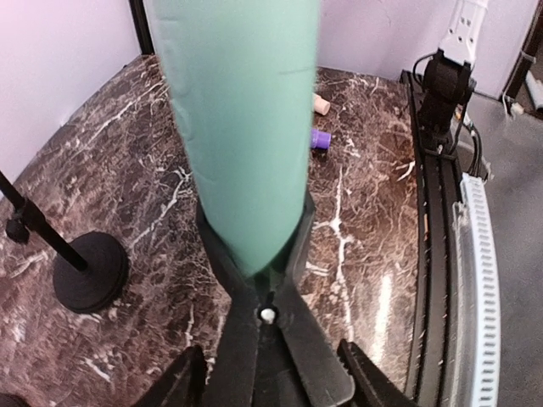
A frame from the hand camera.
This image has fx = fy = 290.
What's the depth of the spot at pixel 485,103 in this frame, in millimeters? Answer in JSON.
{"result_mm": 539}
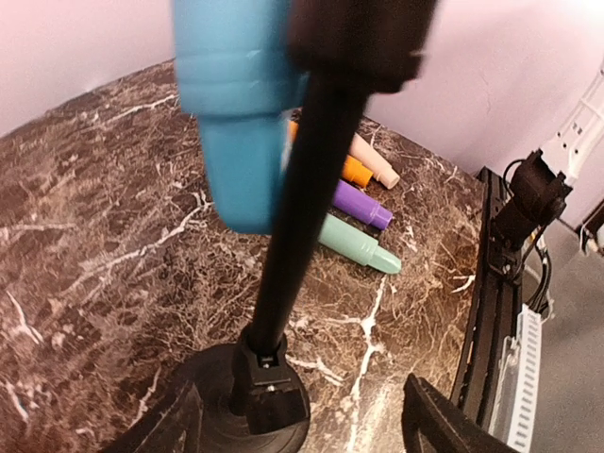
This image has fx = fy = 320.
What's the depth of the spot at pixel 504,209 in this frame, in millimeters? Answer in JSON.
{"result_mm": 423}
